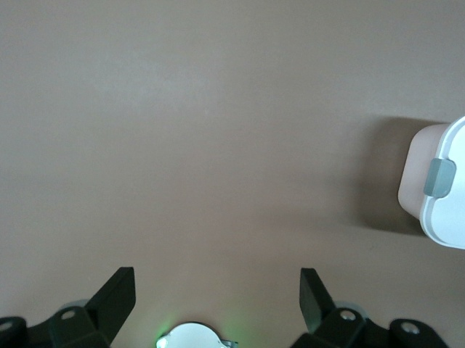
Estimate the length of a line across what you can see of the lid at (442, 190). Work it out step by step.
Real size ~ 19.2 cm
Endpoints: (442, 136), (442, 244)
Size in pixels = 244 - 136 = 108 px
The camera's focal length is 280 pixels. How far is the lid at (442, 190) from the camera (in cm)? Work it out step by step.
Distance = focal length * real size / size in pixels = 280 * 19.2 / 108 = 49.8 cm
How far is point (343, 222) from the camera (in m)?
0.653
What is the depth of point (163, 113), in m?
0.622
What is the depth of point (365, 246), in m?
0.662
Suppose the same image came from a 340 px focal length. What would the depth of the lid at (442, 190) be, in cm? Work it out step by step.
Distance = focal length * real size / size in pixels = 340 * 19.2 / 108 = 60.4 cm
